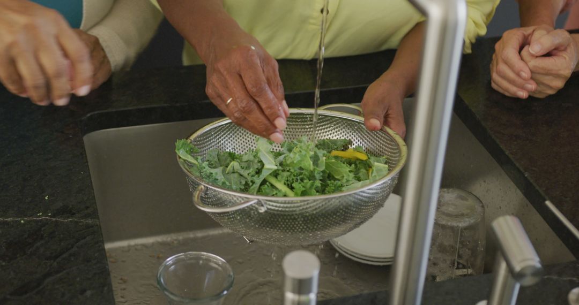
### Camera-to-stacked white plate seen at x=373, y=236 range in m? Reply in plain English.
That's 1.33 meters.

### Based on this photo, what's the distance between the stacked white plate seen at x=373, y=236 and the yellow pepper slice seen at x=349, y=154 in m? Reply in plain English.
Roughly 0.16 meters.

